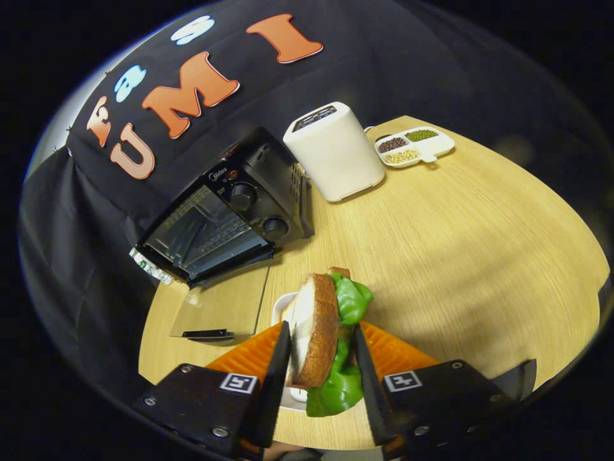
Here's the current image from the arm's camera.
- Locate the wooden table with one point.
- (483,256)
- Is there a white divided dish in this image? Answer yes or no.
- Yes.
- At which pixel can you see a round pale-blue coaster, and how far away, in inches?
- I can't see the round pale-blue coaster here.
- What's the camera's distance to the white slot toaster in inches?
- 11.1 inches.
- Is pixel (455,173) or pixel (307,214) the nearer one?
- Pixel (455,173).
